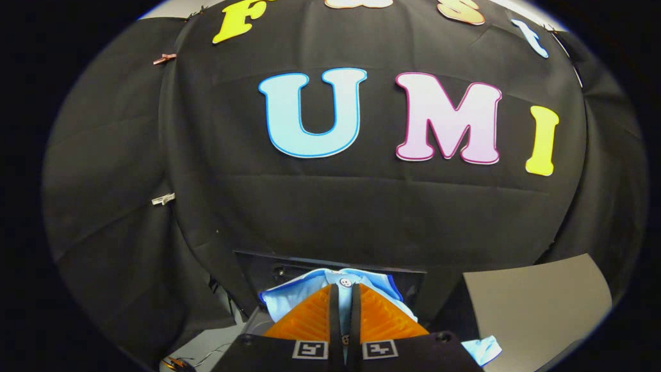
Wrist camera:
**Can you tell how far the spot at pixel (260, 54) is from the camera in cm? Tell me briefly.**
I'd estimate 52.5 cm.

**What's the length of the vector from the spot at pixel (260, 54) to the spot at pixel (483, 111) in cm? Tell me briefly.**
~74.0 cm

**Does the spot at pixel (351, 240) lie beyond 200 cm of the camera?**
No.

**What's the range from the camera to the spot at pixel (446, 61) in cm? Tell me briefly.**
I'd estimate 45.5 cm.

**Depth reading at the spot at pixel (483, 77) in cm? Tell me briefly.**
Roughly 44.2 cm.

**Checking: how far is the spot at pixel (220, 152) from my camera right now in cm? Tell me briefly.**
The spot at pixel (220, 152) sits about 66.3 cm away.

